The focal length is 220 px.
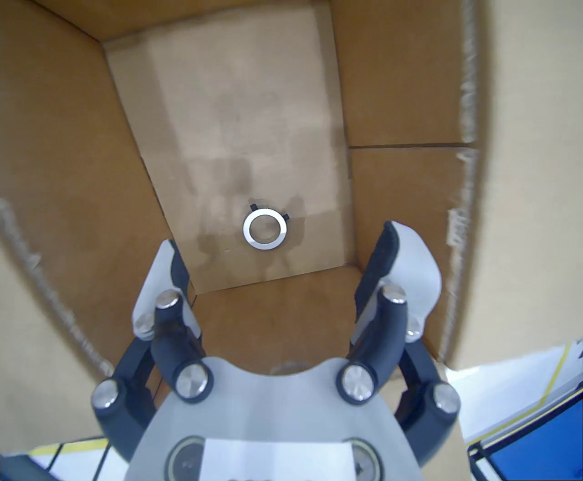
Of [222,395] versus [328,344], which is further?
[328,344]

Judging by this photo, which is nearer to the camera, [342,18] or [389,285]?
[389,285]

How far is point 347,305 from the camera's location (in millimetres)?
218

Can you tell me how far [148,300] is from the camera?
8.8 cm

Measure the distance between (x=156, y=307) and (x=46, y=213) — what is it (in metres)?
0.099

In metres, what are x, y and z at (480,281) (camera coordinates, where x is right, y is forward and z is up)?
(0.112, 0.115, -0.027)

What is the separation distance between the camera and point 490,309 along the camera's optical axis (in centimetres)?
12.2

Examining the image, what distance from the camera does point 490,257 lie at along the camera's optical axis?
109 millimetres

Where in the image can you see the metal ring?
[265, 242]

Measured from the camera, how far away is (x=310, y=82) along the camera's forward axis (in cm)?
21.3

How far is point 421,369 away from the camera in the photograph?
0.073 metres

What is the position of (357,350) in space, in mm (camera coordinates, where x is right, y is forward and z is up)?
(23, 66, -36)

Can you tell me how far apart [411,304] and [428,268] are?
1.6cm

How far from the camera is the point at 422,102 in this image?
0.118 metres

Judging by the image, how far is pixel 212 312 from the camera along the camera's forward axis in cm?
25.1

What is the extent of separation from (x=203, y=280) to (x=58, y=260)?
173mm

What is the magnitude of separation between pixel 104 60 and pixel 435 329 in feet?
1.181

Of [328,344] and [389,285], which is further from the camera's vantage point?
[328,344]
